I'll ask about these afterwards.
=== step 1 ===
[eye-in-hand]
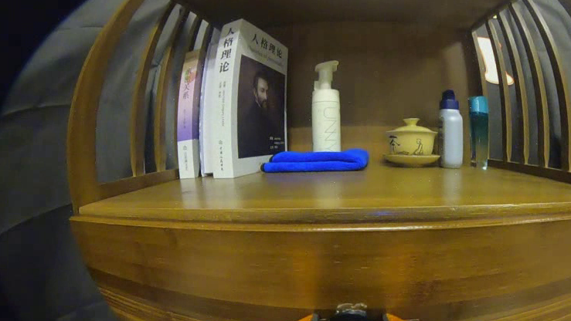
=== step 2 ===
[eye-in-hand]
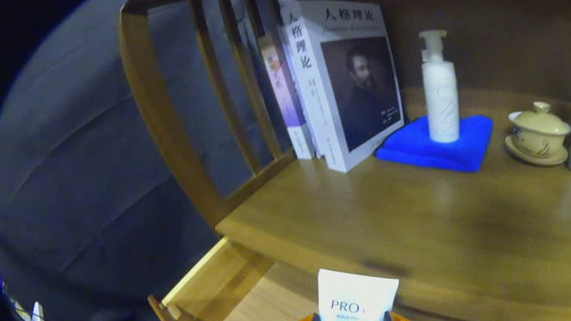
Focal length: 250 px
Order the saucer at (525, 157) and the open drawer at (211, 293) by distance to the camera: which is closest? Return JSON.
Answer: {"value": "saucer"}
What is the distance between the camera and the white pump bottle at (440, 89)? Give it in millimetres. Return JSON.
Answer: {"value_mm": 270}
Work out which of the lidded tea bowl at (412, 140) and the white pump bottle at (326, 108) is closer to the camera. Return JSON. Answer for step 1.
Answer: {"value": "lidded tea bowl"}
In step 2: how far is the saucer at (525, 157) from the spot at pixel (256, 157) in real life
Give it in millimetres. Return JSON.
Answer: {"value_mm": 371}
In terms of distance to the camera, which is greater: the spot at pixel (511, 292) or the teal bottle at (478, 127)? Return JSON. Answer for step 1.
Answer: {"value": "teal bottle at (478, 127)"}
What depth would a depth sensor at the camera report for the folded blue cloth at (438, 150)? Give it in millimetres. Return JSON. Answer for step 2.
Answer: {"value_mm": 273}
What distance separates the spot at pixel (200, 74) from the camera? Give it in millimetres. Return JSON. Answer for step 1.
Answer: {"value_mm": 374}
